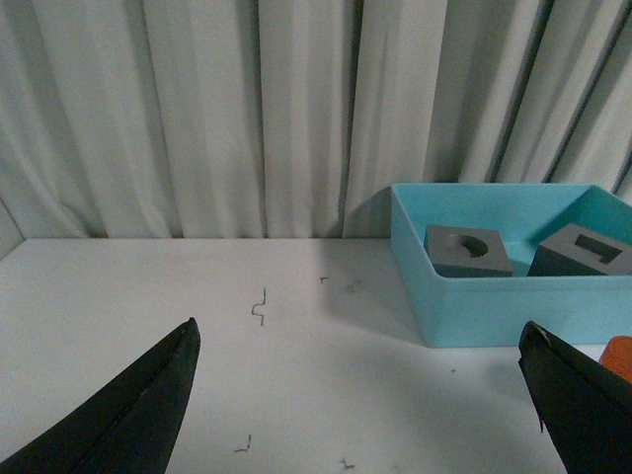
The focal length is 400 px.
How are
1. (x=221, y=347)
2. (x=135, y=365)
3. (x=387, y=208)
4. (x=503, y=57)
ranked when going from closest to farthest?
1. (x=135, y=365)
2. (x=221, y=347)
3. (x=503, y=57)
4. (x=387, y=208)

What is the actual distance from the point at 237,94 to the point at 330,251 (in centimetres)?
25.7

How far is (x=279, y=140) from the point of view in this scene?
52.9 centimetres

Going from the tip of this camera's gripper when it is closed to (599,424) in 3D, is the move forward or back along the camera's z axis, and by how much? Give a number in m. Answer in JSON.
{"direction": "back", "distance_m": 0.027}

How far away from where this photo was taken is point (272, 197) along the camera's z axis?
58.6 centimetres

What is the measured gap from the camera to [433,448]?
1.116 ft

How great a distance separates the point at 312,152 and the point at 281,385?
30.9 centimetres

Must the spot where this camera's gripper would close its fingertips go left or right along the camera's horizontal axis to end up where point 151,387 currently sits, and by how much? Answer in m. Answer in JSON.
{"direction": "left", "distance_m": 0.041}

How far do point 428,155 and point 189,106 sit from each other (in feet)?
1.095

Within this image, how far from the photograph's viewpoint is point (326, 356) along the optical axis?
42.9 cm

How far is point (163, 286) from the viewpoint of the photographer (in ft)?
1.730

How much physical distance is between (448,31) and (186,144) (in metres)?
0.364

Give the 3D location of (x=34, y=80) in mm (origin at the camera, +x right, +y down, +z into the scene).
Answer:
(-354, -204, 491)

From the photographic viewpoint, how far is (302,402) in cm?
38.0

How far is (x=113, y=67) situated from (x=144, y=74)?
35 millimetres

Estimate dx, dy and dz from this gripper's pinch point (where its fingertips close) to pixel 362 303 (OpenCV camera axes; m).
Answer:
(0.051, 0.056, 0.401)

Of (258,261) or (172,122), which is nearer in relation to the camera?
(172,122)

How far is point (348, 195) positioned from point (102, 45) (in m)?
0.361

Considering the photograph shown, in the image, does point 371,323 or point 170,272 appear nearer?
point 371,323

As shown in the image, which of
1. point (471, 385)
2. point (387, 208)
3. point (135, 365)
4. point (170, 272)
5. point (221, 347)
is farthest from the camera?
point (387, 208)

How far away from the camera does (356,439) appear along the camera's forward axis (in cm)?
34.8

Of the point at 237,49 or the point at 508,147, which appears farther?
the point at 508,147

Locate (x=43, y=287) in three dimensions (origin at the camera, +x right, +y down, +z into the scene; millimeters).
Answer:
(-363, 60, 522)

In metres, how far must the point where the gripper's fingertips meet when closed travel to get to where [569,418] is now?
0.051

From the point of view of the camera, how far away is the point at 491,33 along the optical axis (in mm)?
483

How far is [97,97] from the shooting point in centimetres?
48.8

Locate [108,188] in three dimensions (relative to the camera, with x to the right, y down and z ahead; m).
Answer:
(-0.299, -0.079, 0.563)
